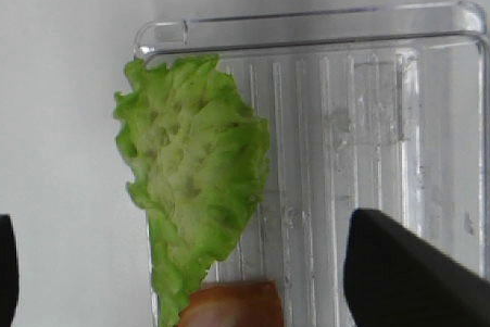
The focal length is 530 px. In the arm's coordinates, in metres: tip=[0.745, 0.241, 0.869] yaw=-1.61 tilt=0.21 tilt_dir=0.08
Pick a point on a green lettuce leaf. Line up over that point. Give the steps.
Green lettuce leaf: pixel (192, 142)
Where the gripper would land: (180, 145)
Offset right in the picture ≈ 0.005 m
Offset up in the picture ≈ -0.001 m
Picture right, in the arm's axes = (cos(yaw), sin(yaw)) = (cos(-1.61), sin(-1.61)) = (-0.039, -0.999)
Picture up, in the arm's axes = (-sin(yaw), cos(yaw)) = (0.999, -0.039)
Move = offset right · picture right + offset up · picture up = 0.005 · (-0.039, -0.999) + (-0.001) · (0.999, -0.039) = (-0.001, -0.005) m
Goal = tip + move = (0.745, 0.241) + (-0.001, -0.005) = (0.744, 0.236) m
Distance to move = √((-0.001)² + (-0.005)²) = 0.005 m
Lined up already (within 0.02 m)? 0.005 < 0.02, so yes
